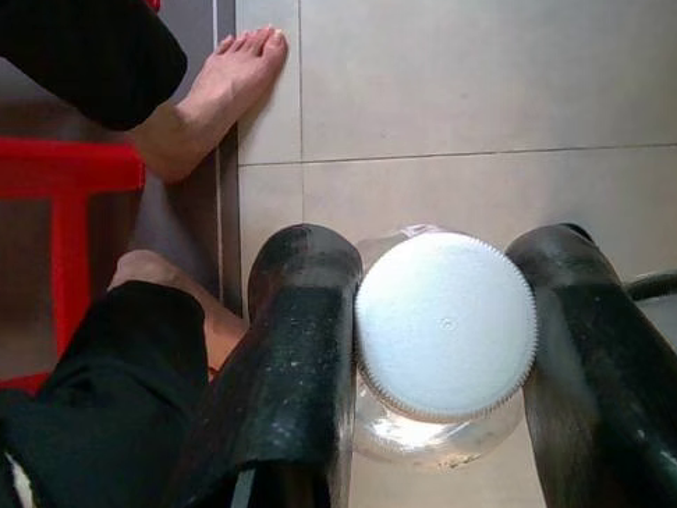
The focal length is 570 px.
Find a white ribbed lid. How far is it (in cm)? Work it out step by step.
Location: (445, 316)
Edges: (445, 233), (445, 421)
Apparent size = 421 - 233 = 188 px
Actual size ≈ 2.7 cm
Depth = focal length × actual size / apparent size = 570 × 2.7 / 188 = 8.2 cm
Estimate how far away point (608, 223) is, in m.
0.626
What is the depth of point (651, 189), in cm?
61.8
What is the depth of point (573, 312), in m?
0.073
